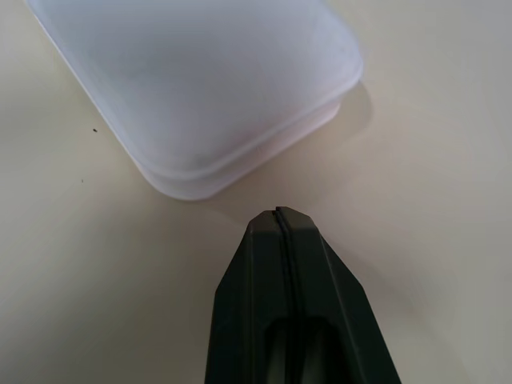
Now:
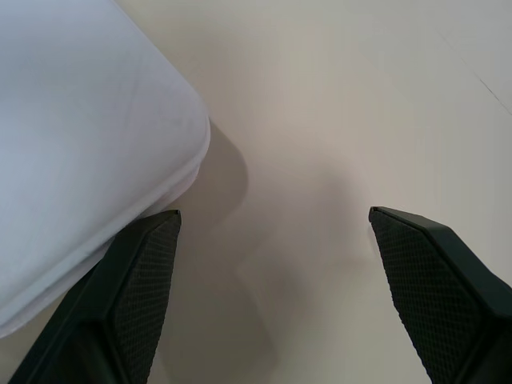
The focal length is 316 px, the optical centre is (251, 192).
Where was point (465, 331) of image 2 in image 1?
on the gripper
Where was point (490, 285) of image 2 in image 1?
on the gripper
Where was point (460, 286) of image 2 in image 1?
on the gripper
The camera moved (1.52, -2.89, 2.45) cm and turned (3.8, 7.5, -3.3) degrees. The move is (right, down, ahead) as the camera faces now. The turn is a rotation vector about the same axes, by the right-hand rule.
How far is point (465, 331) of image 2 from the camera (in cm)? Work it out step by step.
Match in image 1: it moves with the camera, so can't triangulate
Estimated depth ~ 5.9 cm
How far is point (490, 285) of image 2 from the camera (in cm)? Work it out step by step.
Match in image 1: it moves with the camera, so can't triangulate
Estimated depth ~ 5.9 cm
